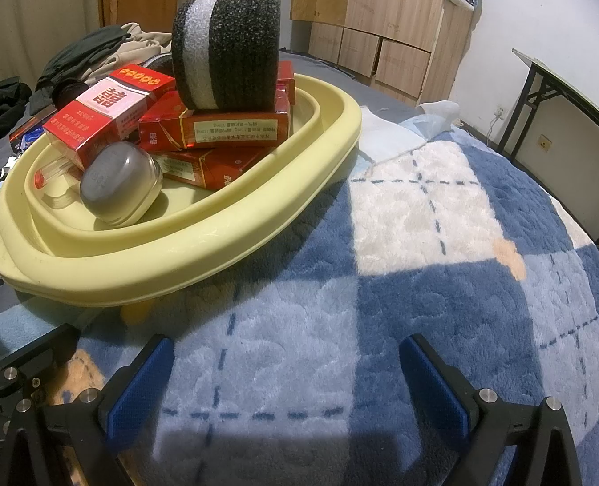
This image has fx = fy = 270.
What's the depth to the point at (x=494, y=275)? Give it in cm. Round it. 17
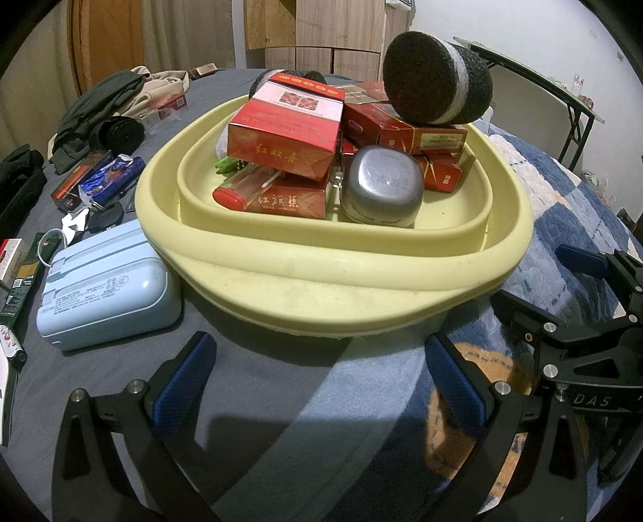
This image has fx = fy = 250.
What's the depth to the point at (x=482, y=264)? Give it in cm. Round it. 8
